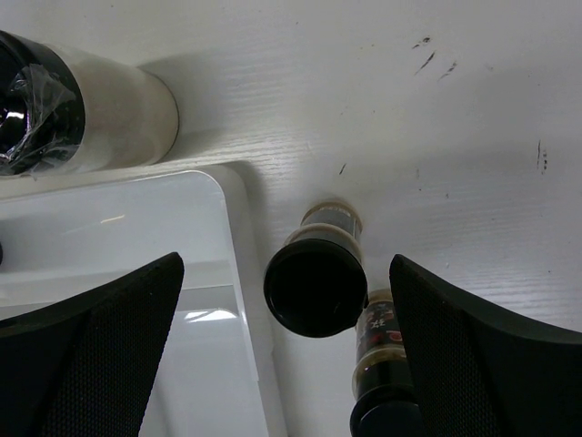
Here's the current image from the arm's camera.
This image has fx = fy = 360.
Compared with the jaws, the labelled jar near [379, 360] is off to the right.
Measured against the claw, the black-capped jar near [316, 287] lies right.
